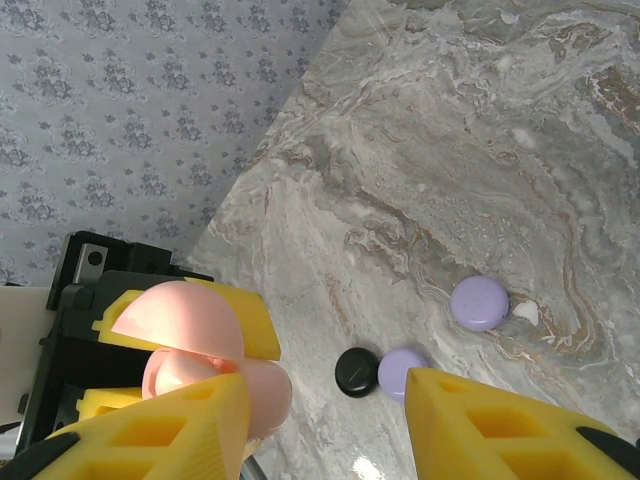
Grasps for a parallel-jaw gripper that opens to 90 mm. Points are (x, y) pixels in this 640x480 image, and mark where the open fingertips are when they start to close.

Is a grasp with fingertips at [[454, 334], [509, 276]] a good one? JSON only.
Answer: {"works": true}

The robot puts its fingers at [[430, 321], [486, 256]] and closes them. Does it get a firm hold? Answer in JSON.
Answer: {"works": false, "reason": "slips"}

